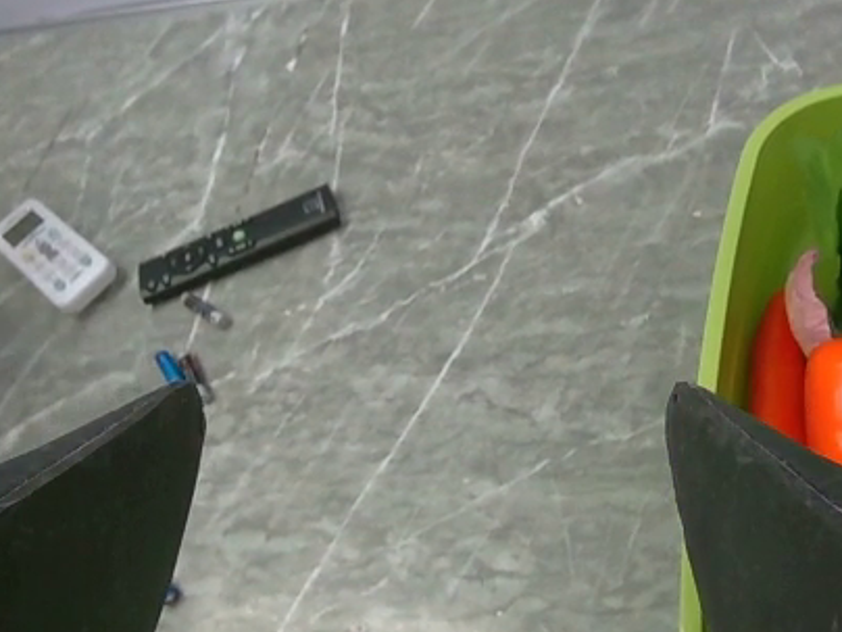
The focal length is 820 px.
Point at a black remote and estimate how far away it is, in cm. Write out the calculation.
Location: (307, 215)
Edges: (140, 288), (337, 204)
Size in the image = √((337 − 140)² + (288 − 204)²) = 214 px
Real size ≈ 15.4 cm
Depth = focal length × real size ÷ size in the image = 820 × 15.4 ÷ 214 = 59.0 cm
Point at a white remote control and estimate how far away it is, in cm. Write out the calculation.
Location: (34, 240)
Edges: (29, 279), (76, 232)
Size in the image = √((76 − 29)² + (279 − 232)²) = 66 px
Real size ≈ 4.8 cm
Depth = focal length × real size ÷ size in the image = 820 × 4.8 ÷ 66 = 59.6 cm
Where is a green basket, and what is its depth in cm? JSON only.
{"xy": [765, 230], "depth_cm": 43.2}
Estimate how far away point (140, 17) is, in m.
0.81
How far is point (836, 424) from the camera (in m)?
0.34
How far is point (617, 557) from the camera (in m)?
0.41
